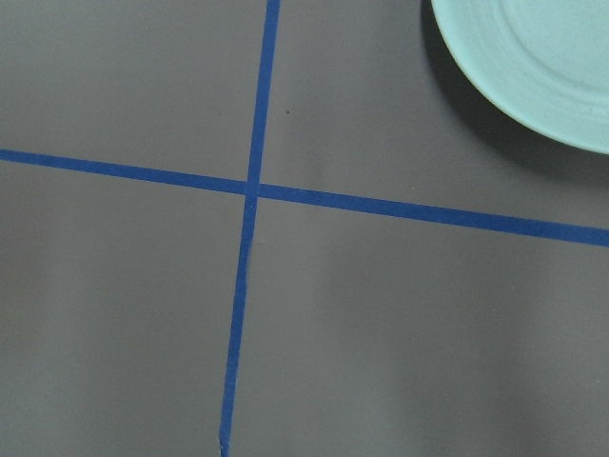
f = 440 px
Operator: What's the distance from my viewpoint to pixel (x=103, y=366) in cm? Tell me briefly.
Robot: The z-distance from the camera to pixel (x=103, y=366) is 38.3 cm.
Operator: Give an estimate of the distance between pixel (x=460, y=18) and pixel (x=103, y=366). Report lengths in cm. Answer in a sentence.
Robot: A string stretched from pixel (x=460, y=18) to pixel (x=103, y=366) would measure 38.3 cm.
Operator: What's the depth of pixel (x=365, y=122) in this frame in cm? Tell me briefly.
Robot: Pixel (x=365, y=122) is at a depth of 29.9 cm.
Operator: How much depth separates pixel (x=460, y=18) from pixel (x=272, y=343) in cm? Answer in a sentence.
Robot: Along the viewing axis, pixel (x=272, y=343) lies beyond pixel (x=460, y=18) by 7.5 cm.
Operator: depth of pixel (x=298, y=304)
Report lengths in cm. Answer in a sentence.
Robot: From the look of it, pixel (x=298, y=304) is 32.3 cm from the camera.
